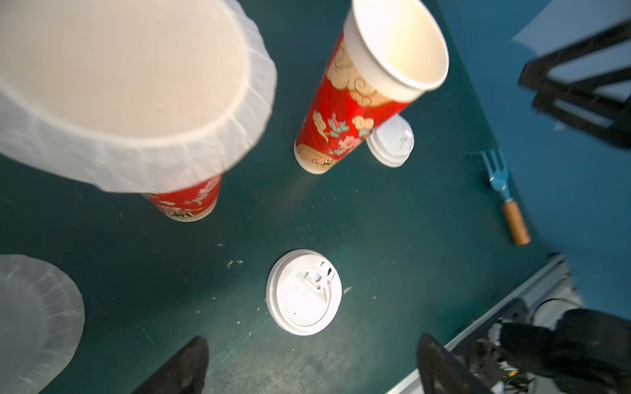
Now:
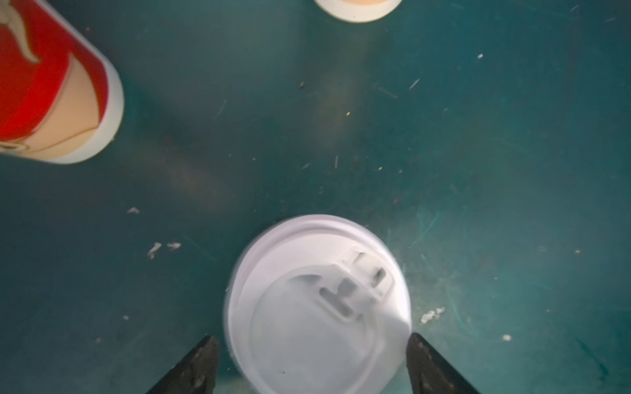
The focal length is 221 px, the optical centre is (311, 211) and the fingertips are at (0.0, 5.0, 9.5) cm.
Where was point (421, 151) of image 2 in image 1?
[339, 223]
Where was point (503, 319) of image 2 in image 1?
[372, 290]
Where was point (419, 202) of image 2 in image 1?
[340, 244]
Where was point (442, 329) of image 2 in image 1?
[351, 295]
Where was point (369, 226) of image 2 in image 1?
[322, 253]
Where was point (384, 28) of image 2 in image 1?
[324, 177]
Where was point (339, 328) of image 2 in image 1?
[315, 292]
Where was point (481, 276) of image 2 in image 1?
[363, 273]
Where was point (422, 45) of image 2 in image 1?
[338, 184]
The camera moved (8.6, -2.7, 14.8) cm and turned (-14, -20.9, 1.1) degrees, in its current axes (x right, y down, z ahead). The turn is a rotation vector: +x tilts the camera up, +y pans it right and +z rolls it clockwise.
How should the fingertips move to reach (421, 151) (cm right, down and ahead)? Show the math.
In image 1: (339, 223)
Lens distortion: small, but non-square pixels can throw off triangulation
Depth: about 11.8 cm
Right of the camera: about 5.9 cm
Down from the camera: about -3.0 cm
Offset = (right, down, depth) - fingertips = (5.9, -3.0, 11.8) - (0.0, 5.0, 9.5) = (5.9, -8.0, 2.3) cm
Between the fingers? no
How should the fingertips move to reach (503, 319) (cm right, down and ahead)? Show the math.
In image 1: (372, 290)
Lens distortion: small
With the camera's turn undone = (372, 290) rotated by (14, 20.9, -1.1) degrees = (468, 239)
Parallax in y = 239 - 319 = -80 px
Pixels from centre = 239 - 211 = 28 px
Depth = (focal length * move down - pixels from centre * move ahead) / parallax = (221 * (-2.7) - 28 * 14.8) / (-80) = (-596.7 - 414.4) / (-80) = -1011.1 / (-80) = 12.6 cm
Right of the camera: about 11.0 cm
Down from the camera: about 5.7 cm
Offset = (right, down, depth) - fingertips = (11.0, 5.7, 12.6) - (0.0, 5.0, 9.5) = (11.0, 0.7, 3.1) cm
Between the fingers? no
